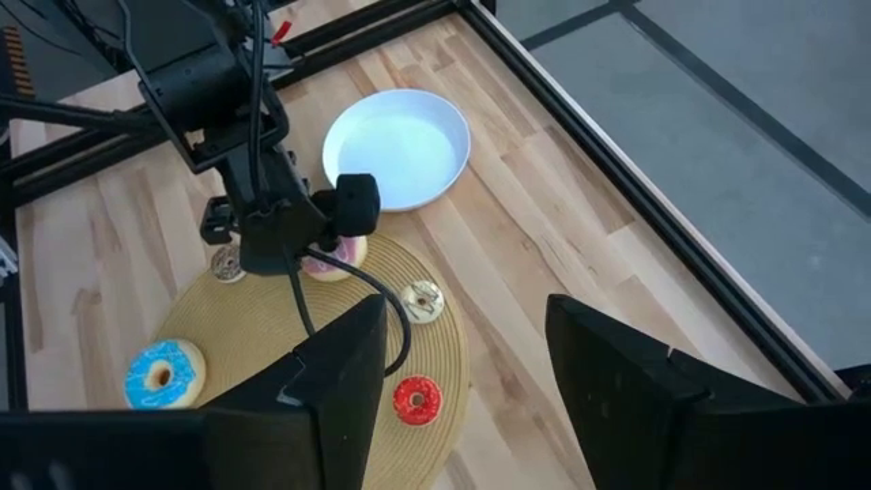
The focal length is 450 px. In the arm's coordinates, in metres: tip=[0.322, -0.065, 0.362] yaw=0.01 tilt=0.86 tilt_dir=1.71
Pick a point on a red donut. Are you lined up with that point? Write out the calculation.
Red donut: at (415, 395)
Where the gripper would land if lowered straight down: (501, 440)
Gap right in the image: about -0.083 m
Gap up in the image: about 0.042 m
Image right, in the arm's axes = (cos(yaw), sin(yaw)) = (cos(0.01), sin(0.01)) = (1.000, 0.010)
Image up, in the arm's axes = (-sin(yaw), cos(yaw)) = (-0.010, 1.000)
Move = gap right * image right + gap up * image up = -0.083 * (1.000, 0.010) + 0.042 * (-0.010, 1.000) = (-0.083, 0.041) m
New position = tip + move = (0.322, -0.065) + (-0.083, 0.041) = (0.239, -0.024) m
Distance to move = sqrt((-0.083)^2 + 0.041^2) = 0.093 m
Lined up (within 0.02 m)? 0.093 >= 0.02, so no
